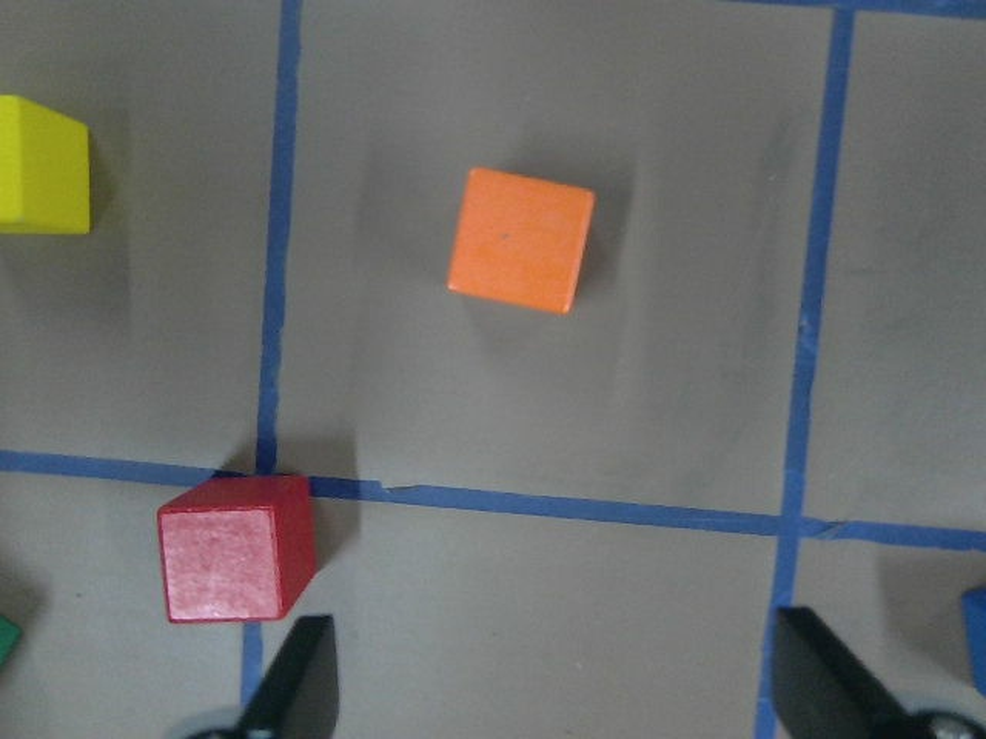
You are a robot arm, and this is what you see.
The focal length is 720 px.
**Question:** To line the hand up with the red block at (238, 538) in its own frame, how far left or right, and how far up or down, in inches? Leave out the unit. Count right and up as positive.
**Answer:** -4.6, -1.0

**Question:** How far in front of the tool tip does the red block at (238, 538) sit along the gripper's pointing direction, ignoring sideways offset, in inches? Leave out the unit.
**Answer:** 4.9

